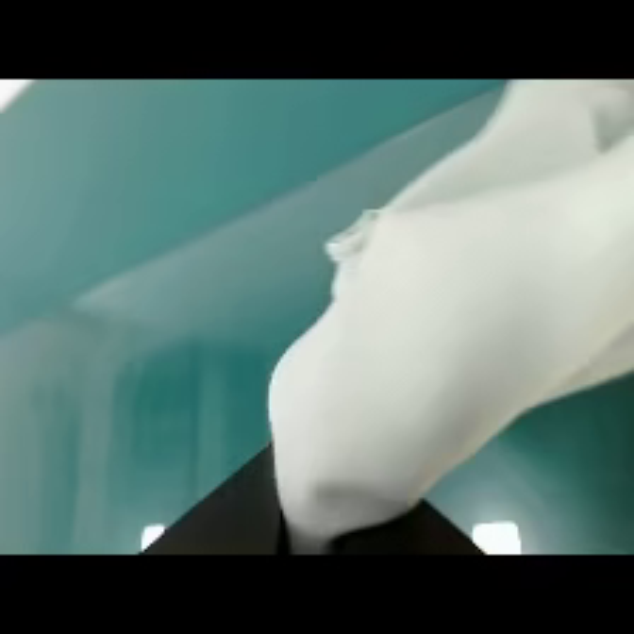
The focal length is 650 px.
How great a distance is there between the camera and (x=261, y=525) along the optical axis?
119 millimetres

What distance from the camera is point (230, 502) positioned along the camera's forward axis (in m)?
0.123
